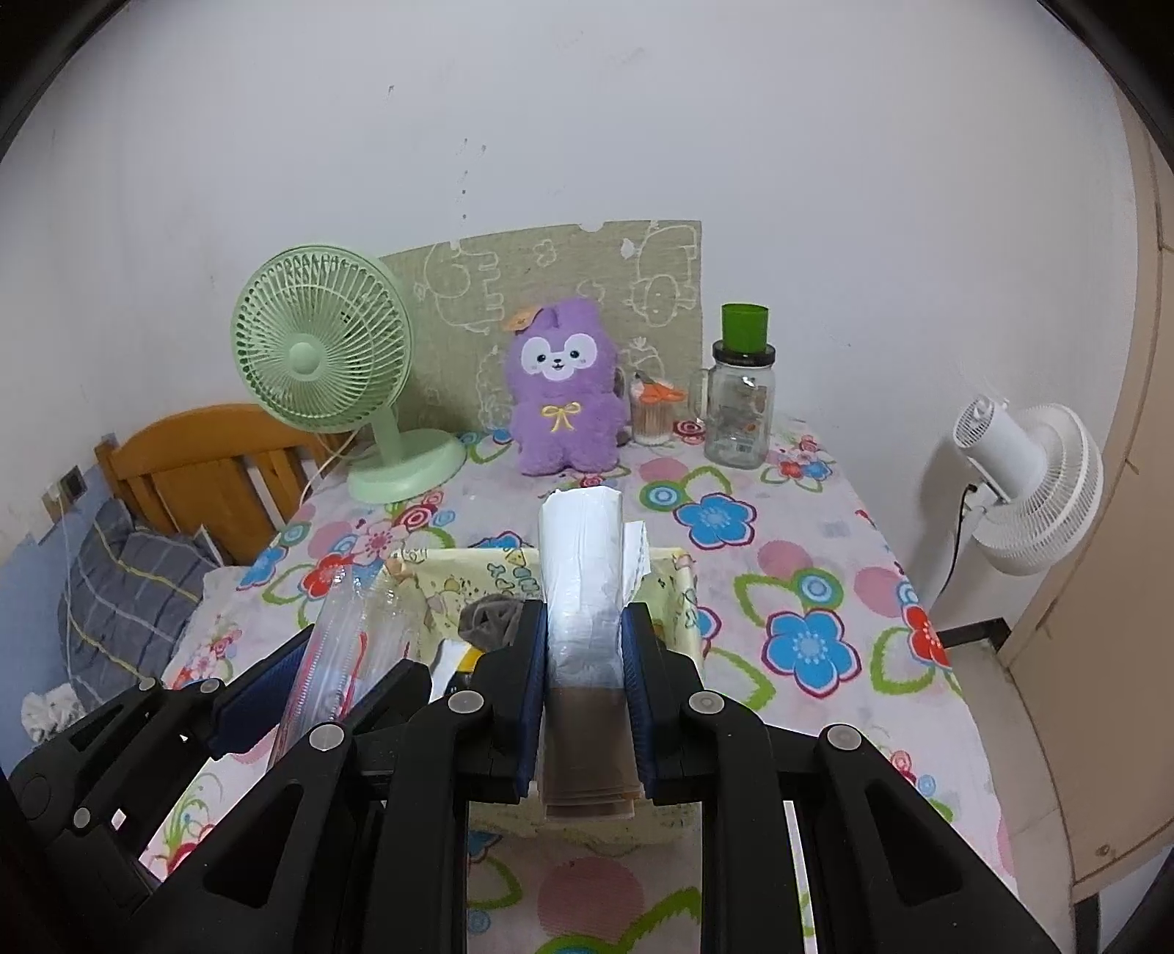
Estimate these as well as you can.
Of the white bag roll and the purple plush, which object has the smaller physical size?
The white bag roll.
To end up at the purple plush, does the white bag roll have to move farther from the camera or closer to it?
Farther.
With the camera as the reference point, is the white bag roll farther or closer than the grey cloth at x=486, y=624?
Closer.
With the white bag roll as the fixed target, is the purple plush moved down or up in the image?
Down.
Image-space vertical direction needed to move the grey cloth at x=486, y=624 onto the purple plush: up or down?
Up.
